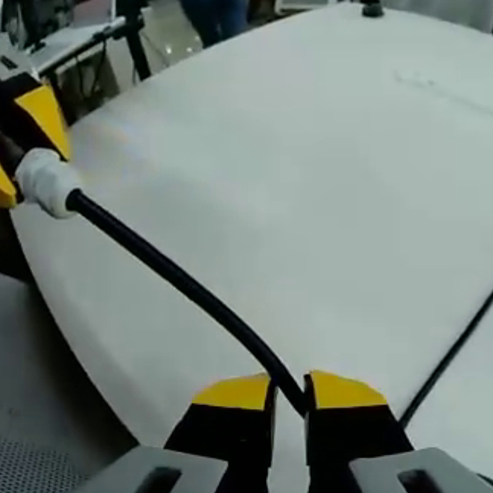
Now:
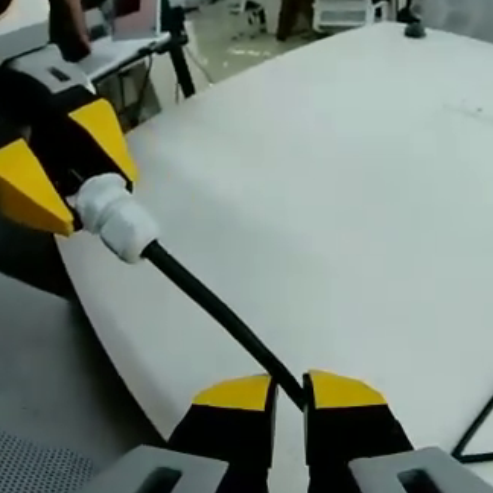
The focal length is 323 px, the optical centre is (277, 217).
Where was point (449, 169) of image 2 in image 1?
[401, 141]
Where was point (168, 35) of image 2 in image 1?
[122, 20]
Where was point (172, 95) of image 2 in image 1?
[130, 79]
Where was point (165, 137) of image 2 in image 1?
[117, 120]
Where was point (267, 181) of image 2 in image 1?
[215, 158]
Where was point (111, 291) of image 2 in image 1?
[66, 274]
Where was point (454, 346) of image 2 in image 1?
[405, 315]
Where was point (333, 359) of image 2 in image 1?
[280, 331]
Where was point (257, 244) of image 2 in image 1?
[205, 219]
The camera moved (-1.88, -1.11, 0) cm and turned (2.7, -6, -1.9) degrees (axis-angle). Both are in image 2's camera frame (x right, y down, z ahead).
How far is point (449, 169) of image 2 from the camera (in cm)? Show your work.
Same point in image 1: (401, 141)
Lens distortion: too large to triangulate
Depth: about 34.9 cm
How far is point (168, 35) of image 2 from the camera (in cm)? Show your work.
Same point in image 1: (122, 20)
Lens distortion: too large to triangulate
Depth: about 52.2 cm
